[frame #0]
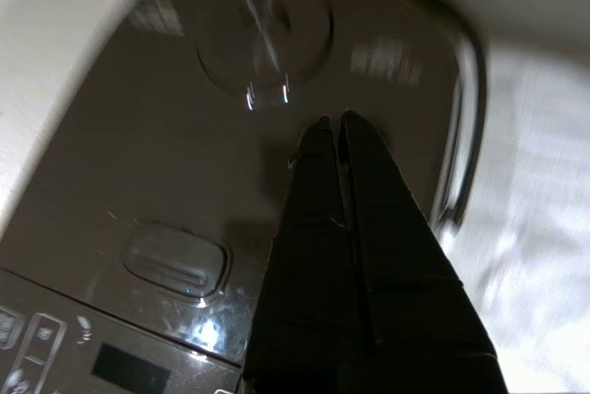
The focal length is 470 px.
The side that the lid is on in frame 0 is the left.
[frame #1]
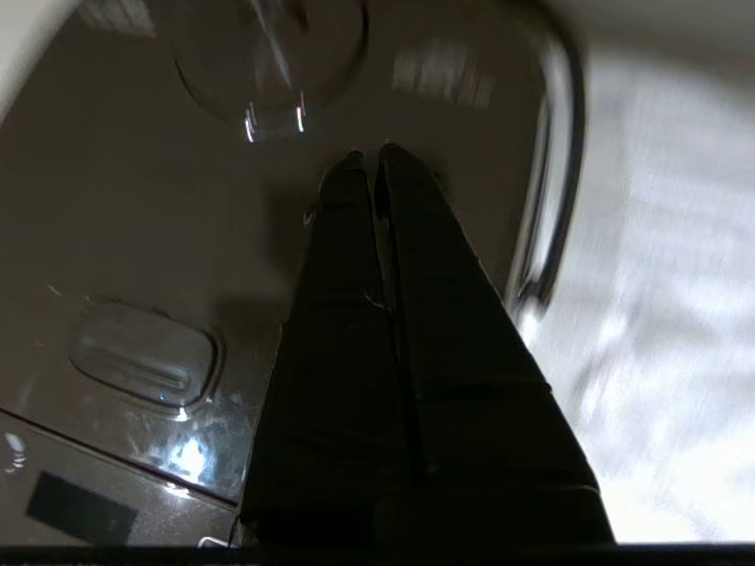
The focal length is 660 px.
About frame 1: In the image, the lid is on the left.
